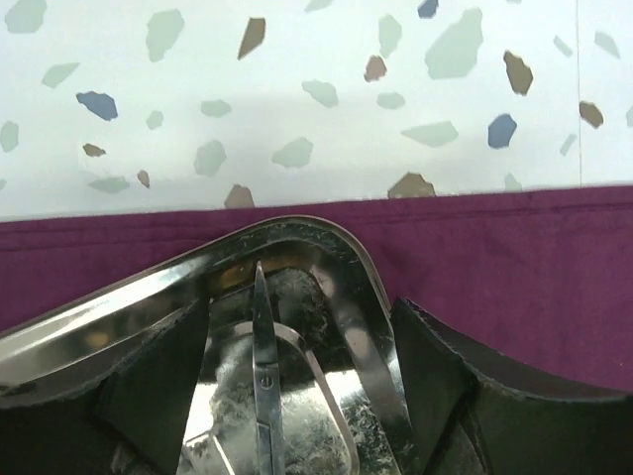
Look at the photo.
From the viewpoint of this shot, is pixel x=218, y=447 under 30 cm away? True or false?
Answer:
True
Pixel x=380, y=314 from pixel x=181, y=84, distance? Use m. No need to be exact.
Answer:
0.12 m
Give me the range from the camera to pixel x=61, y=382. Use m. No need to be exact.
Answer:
0.08 m
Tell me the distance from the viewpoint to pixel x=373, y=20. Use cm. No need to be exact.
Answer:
16 cm
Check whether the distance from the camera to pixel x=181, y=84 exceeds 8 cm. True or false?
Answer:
True
